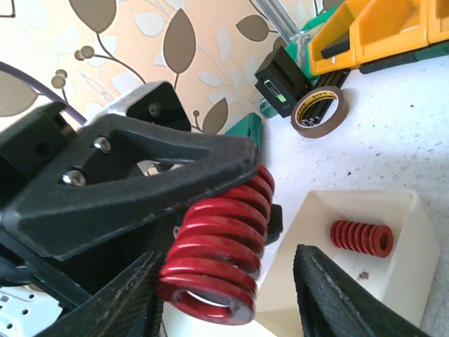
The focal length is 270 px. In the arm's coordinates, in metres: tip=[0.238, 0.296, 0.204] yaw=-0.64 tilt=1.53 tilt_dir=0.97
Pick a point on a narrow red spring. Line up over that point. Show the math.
Narrow red spring: pixel (212, 263)
Where the gripper would land: (225, 261)
Error right in the image ≈ 0.006 m (measured parallel to the ground, though from here the point appears left of the landing spot)
Error up in the image ≈ -0.013 m
Image right, in the arm's axes = (cos(yaw), sin(yaw)) = (cos(-0.64), sin(-0.64)) = (0.802, -0.597)
Image up, in the arm's axes = (-sin(yaw), cos(yaw)) = (0.597, 0.802)
Move = error right * image right + error up * image up = 0.006 * (0.802, -0.597) + (-0.013) * (0.597, 0.802) = (-0.003, -0.014) m
Target = tip + move = (0.238, 0.296) + (-0.003, -0.014) = (0.235, 0.282) m
Distance to move = sqrt((-0.003)^2 + (-0.014)^2) = 0.014 m
Already lined up (within 0.02 m)? 0.014 < 0.02, so yes
